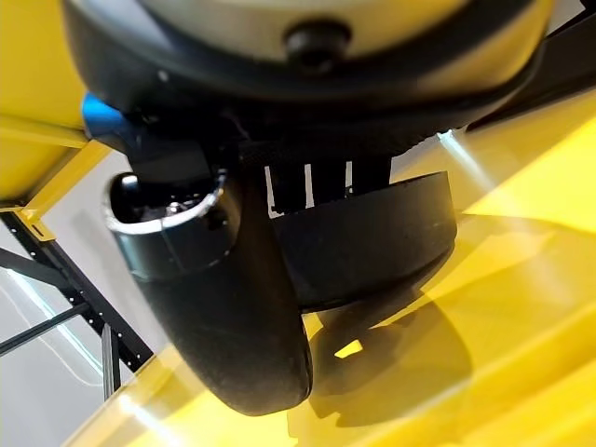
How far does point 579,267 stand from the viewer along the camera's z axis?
0.071 metres

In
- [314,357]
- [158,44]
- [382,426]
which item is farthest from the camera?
[314,357]

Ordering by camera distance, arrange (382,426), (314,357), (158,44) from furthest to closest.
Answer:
(314,357)
(382,426)
(158,44)

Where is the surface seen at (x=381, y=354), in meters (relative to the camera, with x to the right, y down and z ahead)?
(0.027, 0.039, 0.091)

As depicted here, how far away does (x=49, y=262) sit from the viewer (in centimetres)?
60.7

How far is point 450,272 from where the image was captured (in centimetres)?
10.4

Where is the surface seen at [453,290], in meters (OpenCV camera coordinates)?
(0.053, 0.019, 0.095)

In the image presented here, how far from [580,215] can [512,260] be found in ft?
0.080

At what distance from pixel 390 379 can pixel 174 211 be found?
0.073 meters

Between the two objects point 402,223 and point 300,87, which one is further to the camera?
point 402,223

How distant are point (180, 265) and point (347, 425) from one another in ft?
0.208

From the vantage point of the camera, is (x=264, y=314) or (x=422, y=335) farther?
(x=422, y=335)

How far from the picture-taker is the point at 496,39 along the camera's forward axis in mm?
45

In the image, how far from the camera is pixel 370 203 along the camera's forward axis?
8.4cm

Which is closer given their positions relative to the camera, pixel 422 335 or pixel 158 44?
pixel 158 44

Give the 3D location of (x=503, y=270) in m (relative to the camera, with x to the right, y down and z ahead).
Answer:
(0.065, 0.011, 0.088)

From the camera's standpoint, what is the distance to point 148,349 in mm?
635

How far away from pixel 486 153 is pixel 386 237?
0.560 ft

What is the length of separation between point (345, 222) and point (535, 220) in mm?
73

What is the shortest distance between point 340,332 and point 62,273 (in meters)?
0.736

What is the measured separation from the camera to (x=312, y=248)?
0.274 feet

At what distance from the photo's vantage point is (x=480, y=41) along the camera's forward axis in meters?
0.045

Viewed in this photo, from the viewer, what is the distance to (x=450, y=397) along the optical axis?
0.213 feet
